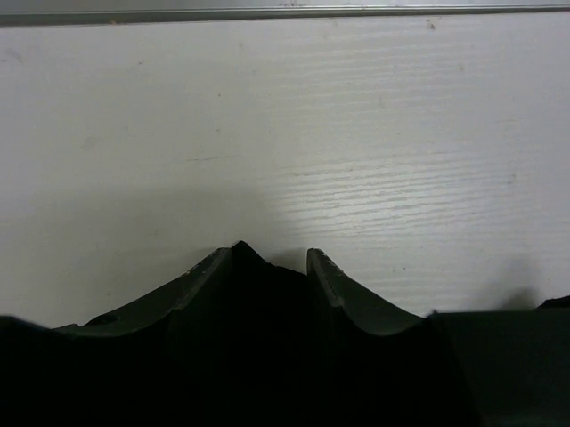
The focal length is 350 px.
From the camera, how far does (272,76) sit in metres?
0.161

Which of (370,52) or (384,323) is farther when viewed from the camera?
(370,52)

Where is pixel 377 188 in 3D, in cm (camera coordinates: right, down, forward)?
(4.7, -1.4, 16.4)

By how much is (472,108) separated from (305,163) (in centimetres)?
8.6

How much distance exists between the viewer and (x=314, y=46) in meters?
0.162

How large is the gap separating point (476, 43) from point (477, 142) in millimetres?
49

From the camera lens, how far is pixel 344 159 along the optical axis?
0.163 metres

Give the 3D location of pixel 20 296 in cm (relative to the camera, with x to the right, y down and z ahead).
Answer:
(-11.5, 3.5, 15.3)

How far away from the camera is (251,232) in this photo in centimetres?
16.0

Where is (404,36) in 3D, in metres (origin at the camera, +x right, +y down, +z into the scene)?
(0.061, -0.088, 0.165)

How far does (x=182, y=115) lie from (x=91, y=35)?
0.055m

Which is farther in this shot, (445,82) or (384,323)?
(445,82)

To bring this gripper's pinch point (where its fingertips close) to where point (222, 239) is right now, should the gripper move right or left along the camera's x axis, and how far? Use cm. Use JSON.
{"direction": "left", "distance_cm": 2.1}

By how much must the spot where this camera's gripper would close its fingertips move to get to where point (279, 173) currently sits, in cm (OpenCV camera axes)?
(0.5, -3.7, 1.1)

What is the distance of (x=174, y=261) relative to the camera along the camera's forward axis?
158mm

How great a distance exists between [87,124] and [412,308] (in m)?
0.173

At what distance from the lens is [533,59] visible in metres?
0.169

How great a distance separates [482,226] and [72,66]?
0.205 meters

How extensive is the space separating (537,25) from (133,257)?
8.83 inches

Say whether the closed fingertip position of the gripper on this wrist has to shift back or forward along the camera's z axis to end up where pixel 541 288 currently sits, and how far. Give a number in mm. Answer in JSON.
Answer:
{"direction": "forward", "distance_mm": 19}

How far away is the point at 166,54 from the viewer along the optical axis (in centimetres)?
15.8

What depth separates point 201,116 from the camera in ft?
0.520

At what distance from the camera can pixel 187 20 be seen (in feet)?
0.525

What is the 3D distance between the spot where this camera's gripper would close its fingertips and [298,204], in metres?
0.030

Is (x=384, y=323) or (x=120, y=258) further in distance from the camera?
(x=120, y=258)
